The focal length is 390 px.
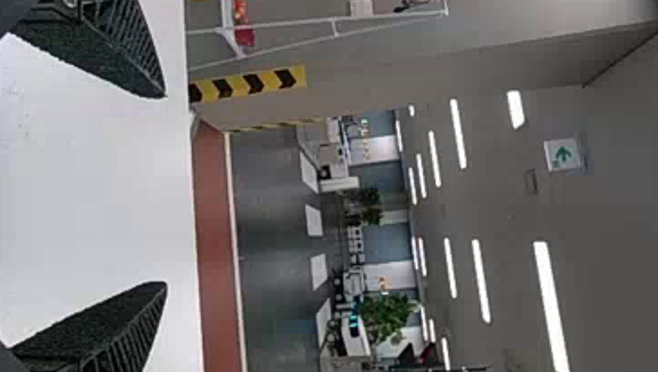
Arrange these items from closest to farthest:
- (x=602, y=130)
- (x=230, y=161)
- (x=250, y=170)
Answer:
(x=602, y=130) → (x=230, y=161) → (x=250, y=170)

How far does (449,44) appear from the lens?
7.020 feet

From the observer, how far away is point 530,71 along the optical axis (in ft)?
8.18

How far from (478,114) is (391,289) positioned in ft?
19.47

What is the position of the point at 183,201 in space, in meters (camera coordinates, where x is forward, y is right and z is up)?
(0.559, -0.210, -0.022)

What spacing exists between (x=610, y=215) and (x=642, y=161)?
0.52 m

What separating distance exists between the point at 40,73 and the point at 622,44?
276.3 centimetres

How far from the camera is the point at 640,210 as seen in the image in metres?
2.41

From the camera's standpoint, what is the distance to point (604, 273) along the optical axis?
2.85m

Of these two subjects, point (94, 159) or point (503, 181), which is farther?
point (503, 181)

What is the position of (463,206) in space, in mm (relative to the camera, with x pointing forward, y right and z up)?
(6814, 2314, -360)

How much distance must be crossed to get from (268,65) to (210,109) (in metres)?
0.54

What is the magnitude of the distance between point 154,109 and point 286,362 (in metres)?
4.24

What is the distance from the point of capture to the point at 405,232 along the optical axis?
1017.0 centimetres

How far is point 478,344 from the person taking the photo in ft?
22.26

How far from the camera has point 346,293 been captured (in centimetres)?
951.4

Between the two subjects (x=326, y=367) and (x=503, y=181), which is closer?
(x=503, y=181)

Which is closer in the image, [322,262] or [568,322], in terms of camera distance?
[568,322]

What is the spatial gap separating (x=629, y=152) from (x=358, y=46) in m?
1.80

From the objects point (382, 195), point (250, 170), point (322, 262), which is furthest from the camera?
point (382, 195)

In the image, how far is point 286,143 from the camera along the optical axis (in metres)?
5.94

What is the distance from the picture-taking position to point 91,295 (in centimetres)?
36.1

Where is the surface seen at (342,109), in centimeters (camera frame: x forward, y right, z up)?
(279.8, 9.4, 54.5)
